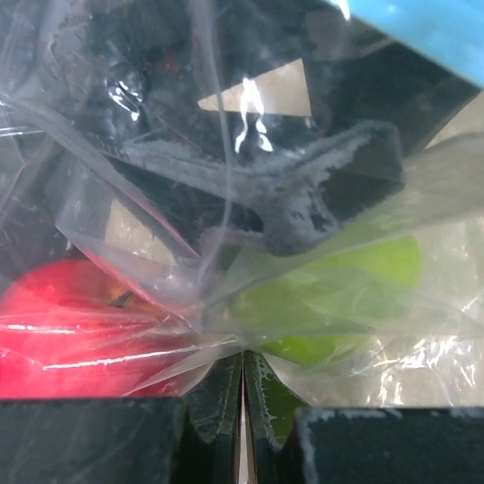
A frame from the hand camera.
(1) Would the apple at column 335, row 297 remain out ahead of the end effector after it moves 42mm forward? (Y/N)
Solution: N
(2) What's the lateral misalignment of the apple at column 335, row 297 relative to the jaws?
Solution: 3.5cm to the right
